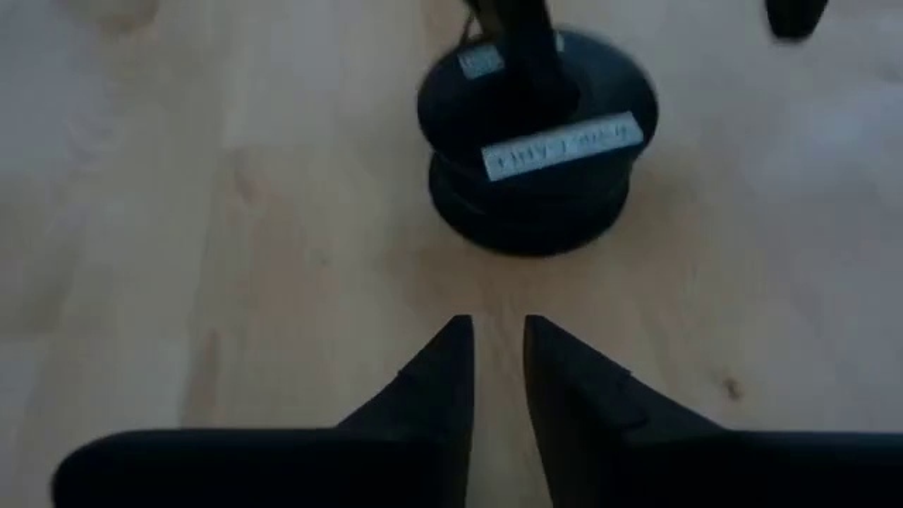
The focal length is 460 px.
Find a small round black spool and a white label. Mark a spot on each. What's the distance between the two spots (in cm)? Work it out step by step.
Small round black spool: pixel (534, 213), depth ≈ 12.9 cm
White label: pixel (587, 138), depth ≈ 12.3 cm
Offset across the image ≈ 2.4 cm
Depth offset = 12.9 − 12.3 = 0.6 cm
Straight-line distance = √(offset across the image² + depth offset²) = √(2.4² + 0.6²) = 2.5 cm
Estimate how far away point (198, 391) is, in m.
0.126
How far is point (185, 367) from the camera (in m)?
0.130
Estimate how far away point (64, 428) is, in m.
0.123
